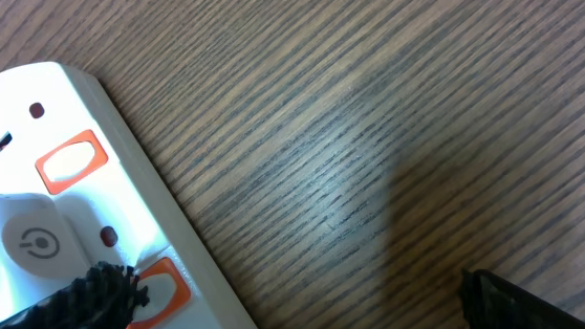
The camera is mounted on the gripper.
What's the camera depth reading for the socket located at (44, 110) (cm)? 12.3 cm
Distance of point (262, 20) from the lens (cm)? 12.9 cm
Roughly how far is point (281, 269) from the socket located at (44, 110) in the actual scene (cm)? 10.2 cm
